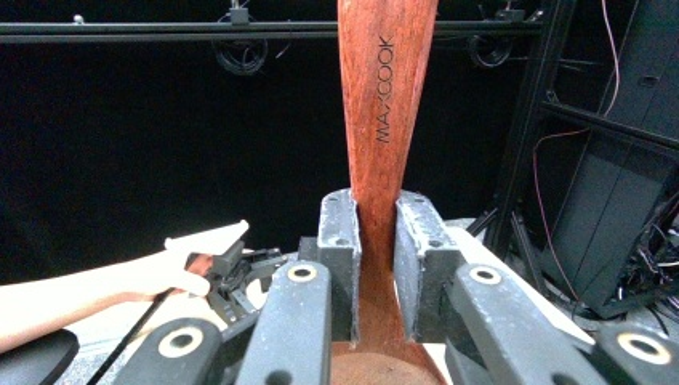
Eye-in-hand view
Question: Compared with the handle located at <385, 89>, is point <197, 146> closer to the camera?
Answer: No.

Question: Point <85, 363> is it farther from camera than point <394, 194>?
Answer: Yes.

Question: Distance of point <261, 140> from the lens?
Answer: Approx. 1.095 meters.

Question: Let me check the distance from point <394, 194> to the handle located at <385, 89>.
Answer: Approx. 0.027 meters.

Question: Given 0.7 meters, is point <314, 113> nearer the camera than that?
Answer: No.

